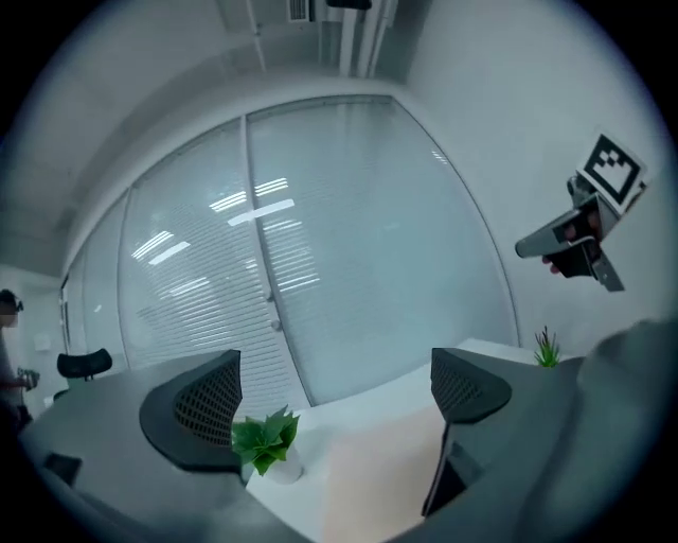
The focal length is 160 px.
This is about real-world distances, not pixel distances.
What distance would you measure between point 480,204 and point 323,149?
0.931 metres

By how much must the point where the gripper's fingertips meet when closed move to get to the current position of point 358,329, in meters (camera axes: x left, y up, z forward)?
(-0.058, -0.163, 0.459)

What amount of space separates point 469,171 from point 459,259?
0.588m

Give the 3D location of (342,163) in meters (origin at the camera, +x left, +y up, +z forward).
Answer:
(-0.010, 0.519, 0.691)

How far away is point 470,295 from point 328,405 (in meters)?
0.760

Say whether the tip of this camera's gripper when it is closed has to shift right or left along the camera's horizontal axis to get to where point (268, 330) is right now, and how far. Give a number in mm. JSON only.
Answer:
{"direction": "left", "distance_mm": 269}

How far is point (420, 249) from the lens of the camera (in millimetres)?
642

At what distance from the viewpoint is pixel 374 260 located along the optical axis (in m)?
0.619

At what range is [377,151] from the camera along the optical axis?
0.725 metres

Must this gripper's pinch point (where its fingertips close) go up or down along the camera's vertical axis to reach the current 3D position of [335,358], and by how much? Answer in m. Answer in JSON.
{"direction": "down", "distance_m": 0.270}

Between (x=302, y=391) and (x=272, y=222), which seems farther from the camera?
(x=272, y=222)

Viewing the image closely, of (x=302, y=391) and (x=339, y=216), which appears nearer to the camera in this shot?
(x=302, y=391)

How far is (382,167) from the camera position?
2.315ft

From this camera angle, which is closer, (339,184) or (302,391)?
(302,391)

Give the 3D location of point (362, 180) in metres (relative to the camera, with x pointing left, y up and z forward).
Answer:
(-0.103, 0.418, 0.681)

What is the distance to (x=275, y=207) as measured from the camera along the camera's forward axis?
0.628 m

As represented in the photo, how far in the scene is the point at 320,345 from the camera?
54.9 centimetres

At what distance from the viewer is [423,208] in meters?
0.680

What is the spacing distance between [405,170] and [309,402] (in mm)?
1129

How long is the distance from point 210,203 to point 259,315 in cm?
59.1

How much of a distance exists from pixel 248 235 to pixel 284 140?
0.581m

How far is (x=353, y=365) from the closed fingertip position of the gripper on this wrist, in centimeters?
52.5

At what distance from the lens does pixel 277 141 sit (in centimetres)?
69.6

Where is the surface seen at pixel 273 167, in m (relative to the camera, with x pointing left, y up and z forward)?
(0.324, 0.504, 0.664)

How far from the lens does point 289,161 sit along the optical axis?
2.214 ft
